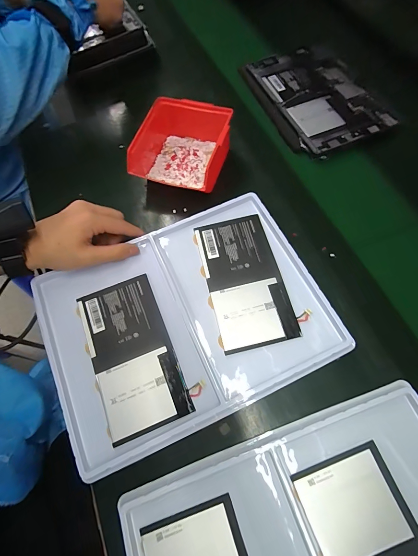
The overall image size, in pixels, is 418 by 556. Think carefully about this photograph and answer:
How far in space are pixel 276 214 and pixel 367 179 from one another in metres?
0.197

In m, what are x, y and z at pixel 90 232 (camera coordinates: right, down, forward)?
(-0.143, -0.054, 0.352)

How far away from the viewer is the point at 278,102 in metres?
0.508

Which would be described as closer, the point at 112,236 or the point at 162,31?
the point at 112,236

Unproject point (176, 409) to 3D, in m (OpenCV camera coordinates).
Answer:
(-0.035, 0.142, 0.317)

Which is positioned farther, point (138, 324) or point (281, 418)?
point (138, 324)

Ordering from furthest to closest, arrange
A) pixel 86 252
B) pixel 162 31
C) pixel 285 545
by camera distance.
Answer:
pixel 162 31, pixel 86 252, pixel 285 545

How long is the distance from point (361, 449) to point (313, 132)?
0.451 metres

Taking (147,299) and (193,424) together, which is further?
(147,299)

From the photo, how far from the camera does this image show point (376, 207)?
19.82 inches

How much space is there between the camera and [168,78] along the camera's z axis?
1.958 ft

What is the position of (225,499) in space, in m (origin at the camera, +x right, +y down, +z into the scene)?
(0.016, 0.219, 0.289)

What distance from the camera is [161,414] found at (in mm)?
315

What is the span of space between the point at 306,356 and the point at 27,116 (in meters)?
0.488

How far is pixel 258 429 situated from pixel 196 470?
2.99 inches

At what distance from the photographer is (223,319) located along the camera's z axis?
352mm

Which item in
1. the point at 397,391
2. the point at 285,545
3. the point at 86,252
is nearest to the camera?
the point at 285,545

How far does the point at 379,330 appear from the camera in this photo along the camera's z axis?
1.148ft

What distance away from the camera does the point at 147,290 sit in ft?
1.216

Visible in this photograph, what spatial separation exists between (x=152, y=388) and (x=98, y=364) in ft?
0.229

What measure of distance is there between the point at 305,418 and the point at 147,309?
0.216 m

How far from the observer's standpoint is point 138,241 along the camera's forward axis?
0.389m

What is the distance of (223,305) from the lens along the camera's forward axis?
14.16 inches
